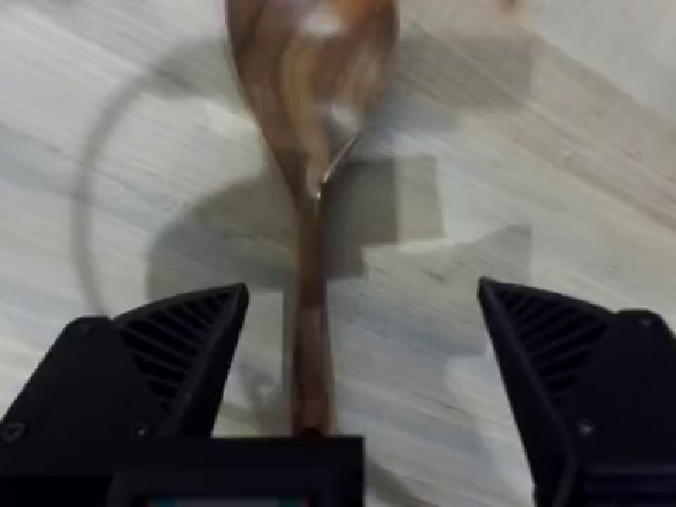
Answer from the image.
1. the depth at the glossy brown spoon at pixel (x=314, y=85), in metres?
0.209 metres
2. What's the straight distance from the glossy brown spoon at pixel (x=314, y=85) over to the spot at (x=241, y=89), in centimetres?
3.4 centimetres
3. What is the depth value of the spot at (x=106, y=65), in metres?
0.214 metres
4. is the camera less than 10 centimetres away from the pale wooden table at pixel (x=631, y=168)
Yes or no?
no
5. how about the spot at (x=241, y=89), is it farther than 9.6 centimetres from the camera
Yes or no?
yes
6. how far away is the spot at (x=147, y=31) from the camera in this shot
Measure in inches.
8.3 inches
